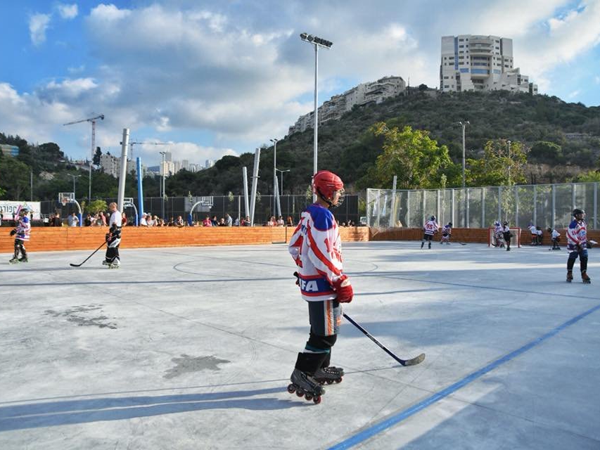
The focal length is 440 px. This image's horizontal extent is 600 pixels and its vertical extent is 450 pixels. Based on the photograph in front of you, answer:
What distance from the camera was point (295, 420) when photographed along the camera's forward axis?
3091 mm

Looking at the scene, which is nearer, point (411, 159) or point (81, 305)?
point (81, 305)

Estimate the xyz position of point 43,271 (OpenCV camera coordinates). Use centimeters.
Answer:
(-655, 118, 1141)

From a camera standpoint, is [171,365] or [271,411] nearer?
[271,411]

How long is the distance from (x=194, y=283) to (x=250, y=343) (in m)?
4.88

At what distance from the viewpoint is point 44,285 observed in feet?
29.5

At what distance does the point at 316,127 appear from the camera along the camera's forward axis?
1034 inches

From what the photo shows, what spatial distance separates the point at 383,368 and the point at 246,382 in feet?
4.24

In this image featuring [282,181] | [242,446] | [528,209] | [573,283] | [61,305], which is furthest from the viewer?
[282,181]

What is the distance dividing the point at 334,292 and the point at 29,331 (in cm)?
412

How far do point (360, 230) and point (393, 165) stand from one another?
14579mm

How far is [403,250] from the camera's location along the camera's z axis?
20.8 metres

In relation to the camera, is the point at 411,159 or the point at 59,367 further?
the point at 411,159

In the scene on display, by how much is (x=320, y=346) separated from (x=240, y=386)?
774 millimetres

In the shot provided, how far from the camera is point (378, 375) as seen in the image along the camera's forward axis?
156 inches

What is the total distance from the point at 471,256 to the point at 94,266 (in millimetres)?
13469

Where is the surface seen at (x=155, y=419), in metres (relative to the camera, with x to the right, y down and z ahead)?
(-1.00, 1.35, 3.09)

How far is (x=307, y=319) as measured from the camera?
239 inches

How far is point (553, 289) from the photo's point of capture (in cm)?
898

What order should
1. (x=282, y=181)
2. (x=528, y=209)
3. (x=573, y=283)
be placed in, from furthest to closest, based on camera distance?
1. (x=282, y=181)
2. (x=528, y=209)
3. (x=573, y=283)

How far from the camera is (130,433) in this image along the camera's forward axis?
2.89 metres

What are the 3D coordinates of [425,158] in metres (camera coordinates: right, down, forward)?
(12.34, -6.55, 43.44)

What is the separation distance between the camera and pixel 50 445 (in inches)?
108
